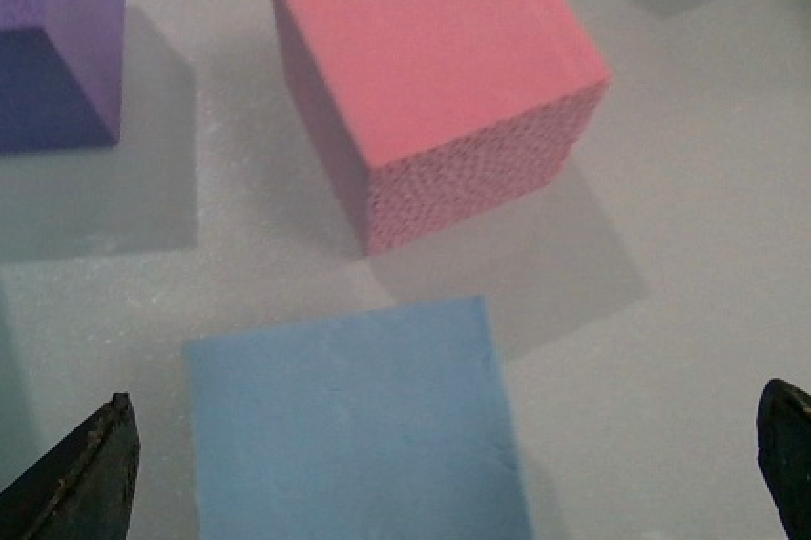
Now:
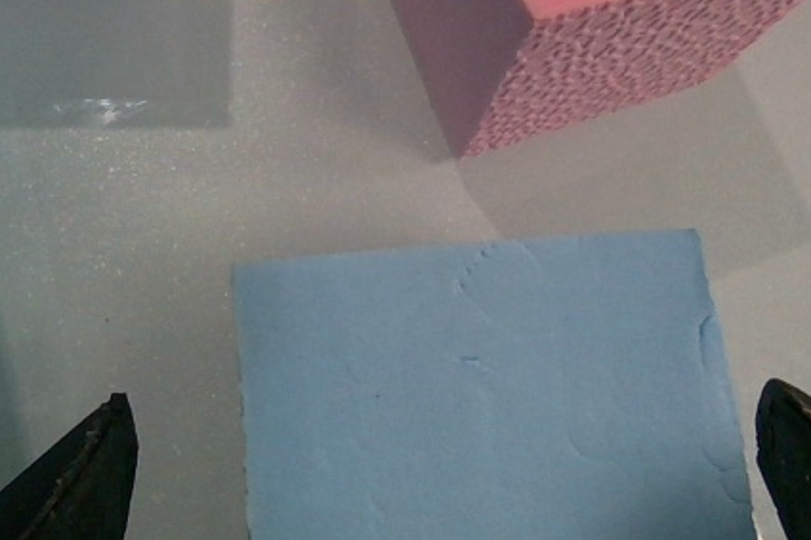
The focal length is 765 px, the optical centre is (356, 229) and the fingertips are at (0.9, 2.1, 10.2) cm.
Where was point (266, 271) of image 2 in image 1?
[204, 344]
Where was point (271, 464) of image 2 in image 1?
[210, 464]
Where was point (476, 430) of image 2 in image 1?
[340, 434]
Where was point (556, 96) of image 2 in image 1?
[420, 208]
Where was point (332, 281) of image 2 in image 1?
[247, 347]
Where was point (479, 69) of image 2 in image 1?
[356, 197]
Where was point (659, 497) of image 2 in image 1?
[458, 469]
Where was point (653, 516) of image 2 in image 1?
[454, 481]
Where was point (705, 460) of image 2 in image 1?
[488, 443]
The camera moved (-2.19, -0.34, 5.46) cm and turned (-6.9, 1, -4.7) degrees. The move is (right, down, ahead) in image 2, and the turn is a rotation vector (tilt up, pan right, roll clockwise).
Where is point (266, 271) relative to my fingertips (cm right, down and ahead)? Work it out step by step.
Match in image 1: (204, 344)
Lens distortion: small
With the camera's turn undone = (204, 344) rotated by (6.9, -1, 4.7) degrees = (187, 238)
Parallax in x = 187 − 266 = -79 px
Pixels from centre = 187 − 356 = -169 px
Depth = (focal length × move right − pixels from centre × move ahead) / parallax = (765 × (-2.19) − (-169) × 5.46) / (-79) = (-1675.35 − (-922.74)) / (-79) = -752.61 / (-79) = 9.5 cm
Right of the camera = (x − centre x) × depth / focal length = (266 − 356) × 9.5 / 765 = -1.1 cm
Down from the camera = (y − centre y) × depth / focal length = (271 − 229) × 9.5 / 765 = 0.5 cm
From the fingertips = (right, down, depth) − fingertips = (-1.1, 0.5, 9.5) − (0.9, 2.1, 10.2) = (-2.0, -1.6, -0.7) cm
Between the fingers? maybe
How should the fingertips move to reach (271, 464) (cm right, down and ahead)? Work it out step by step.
Match in image 1: (210, 464)
Lens distortion: small
With the camera's turn undone = (210, 464) rotated by (6.9, -1, 4.7) degrees = (186, 354)
Parallax in y = 354 − 464 = -110 px
Pixels from centre = 354 − 229 = 125 px
Depth = (focal length × move down − pixels from centre × move ahead) / parallax = (765 × (-0.34) − 125 × 5.46) / (-110) = (-260.1 − 682.5) / (-110) = -942.6 / (-110) = 8.6 cm
Right of the camera = (x − centre x) × depth / focal length = (271 − 356) × 8.6 / 765 = -1.0 cm
Down from the camera = (y − centre y) × depth / focal length = (464 − 229) × 8.6 / 765 = 2.6 cm
From the fingertips = (right, down, depth) − fingertips = (-1.0, 2.6, 8.6) − (0.9, 2.1, 10.2) = (-1.9, 0.5, -1.6) cm
Between the fingers? yes
